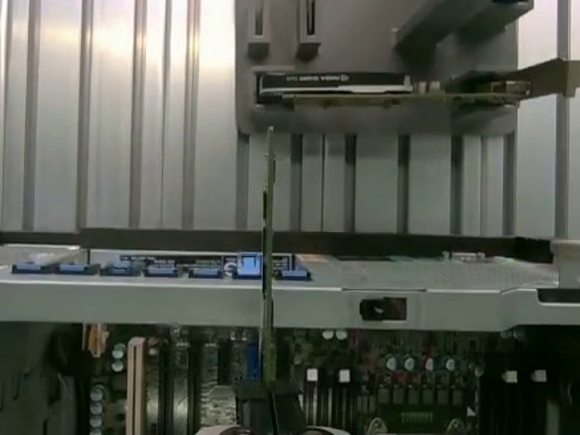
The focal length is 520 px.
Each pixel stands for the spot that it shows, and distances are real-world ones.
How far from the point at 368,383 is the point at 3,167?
1.006 feet

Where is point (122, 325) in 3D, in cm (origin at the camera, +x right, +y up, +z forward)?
(-11.8, -7.6, 36.0)

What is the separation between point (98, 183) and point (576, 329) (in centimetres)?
33.8

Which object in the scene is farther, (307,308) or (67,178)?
(67,178)

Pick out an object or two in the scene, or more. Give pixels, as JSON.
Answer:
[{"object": "ram", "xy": [270, 273]}]

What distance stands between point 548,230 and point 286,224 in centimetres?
19.7

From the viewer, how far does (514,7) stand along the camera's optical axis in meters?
0.36

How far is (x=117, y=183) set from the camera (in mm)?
374

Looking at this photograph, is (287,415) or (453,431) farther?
(453,431)

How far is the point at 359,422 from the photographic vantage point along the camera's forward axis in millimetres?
375

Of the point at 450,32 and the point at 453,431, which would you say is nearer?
the point at 450,32

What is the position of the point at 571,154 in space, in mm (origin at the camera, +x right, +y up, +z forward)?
(210, 48, 409)

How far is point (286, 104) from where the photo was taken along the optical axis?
33.2 cm

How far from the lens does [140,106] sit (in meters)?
0.38

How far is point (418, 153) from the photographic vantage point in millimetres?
398

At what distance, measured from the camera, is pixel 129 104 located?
0.37 metres

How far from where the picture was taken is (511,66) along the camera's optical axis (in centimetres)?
39.7

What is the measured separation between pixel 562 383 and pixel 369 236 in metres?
0.16
